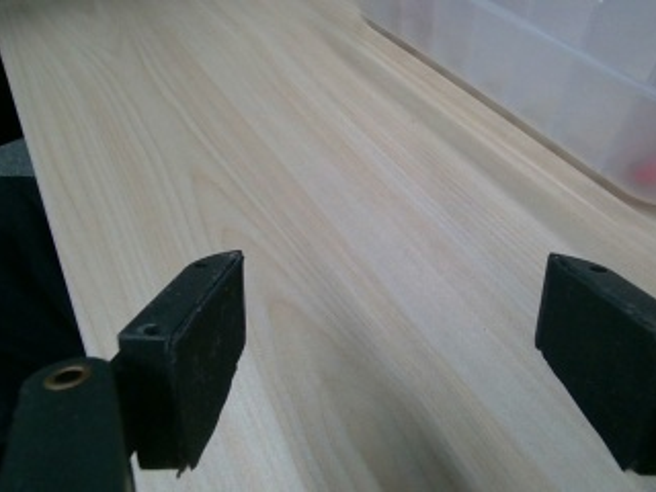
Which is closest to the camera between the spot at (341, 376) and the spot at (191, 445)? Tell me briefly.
The spot at (191, 445).

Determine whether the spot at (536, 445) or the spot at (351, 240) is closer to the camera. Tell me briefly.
The spot at (536, 445) is closer to the camera.

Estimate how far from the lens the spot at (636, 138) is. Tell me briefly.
The camera is 13.8 cm from the spot at (636, 138).

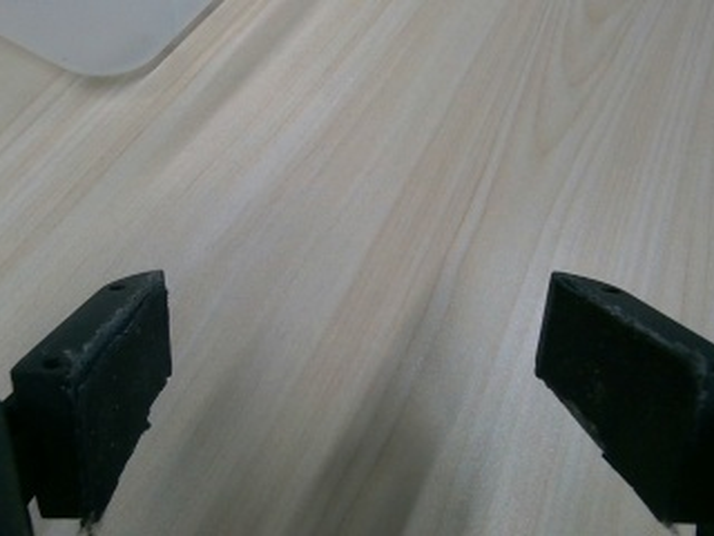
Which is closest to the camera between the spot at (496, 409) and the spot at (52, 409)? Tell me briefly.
The spot at (52, 409).

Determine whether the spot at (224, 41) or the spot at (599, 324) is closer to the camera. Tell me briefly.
The spot at (599, 324) is closer to the camera.

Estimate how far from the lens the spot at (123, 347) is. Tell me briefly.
The camera is 7.3 cm from the spot at (123, 347).

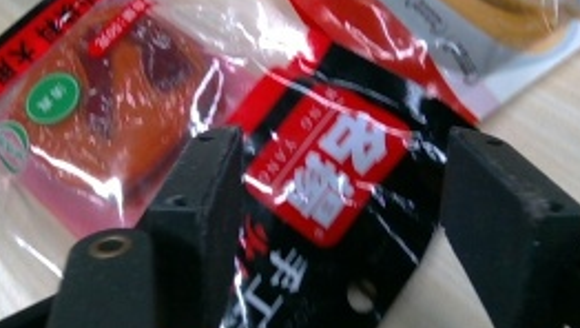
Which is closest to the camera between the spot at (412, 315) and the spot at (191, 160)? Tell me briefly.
The spot at (191, 160).

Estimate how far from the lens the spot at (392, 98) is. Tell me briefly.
The camera is 14.2 cm from the spot at (392, 98).

